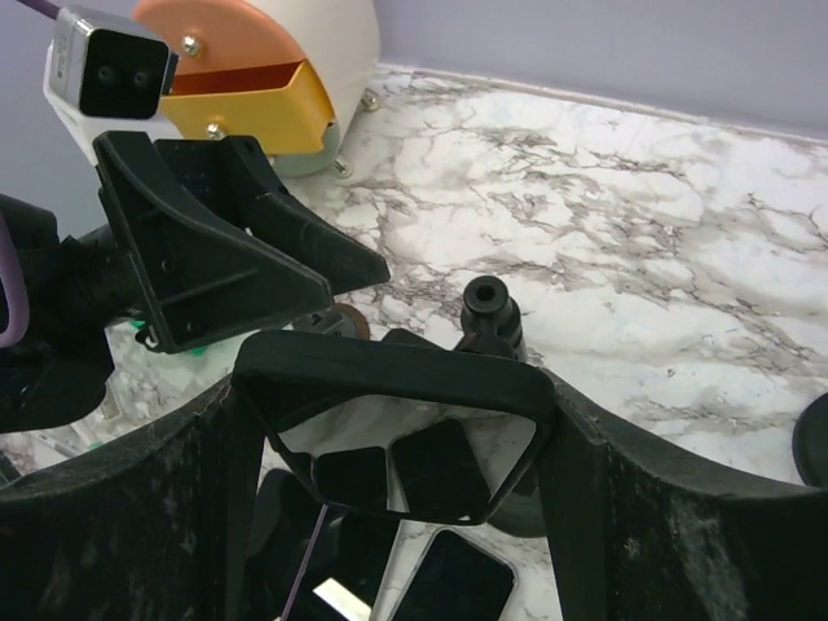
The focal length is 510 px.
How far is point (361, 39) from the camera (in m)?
0.596
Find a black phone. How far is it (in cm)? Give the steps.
Location: (349, 478)
Endpoints: (313, 478), (387, 478)
Span in pixels = 387 - 313 = 74 px
Actual span: about 2.4 cm
Distance = focal length * actual span / span in pixels = 510 * 2.4 / 74 = 16.5 cm
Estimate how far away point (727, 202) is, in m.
0.488
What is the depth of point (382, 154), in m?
0.661
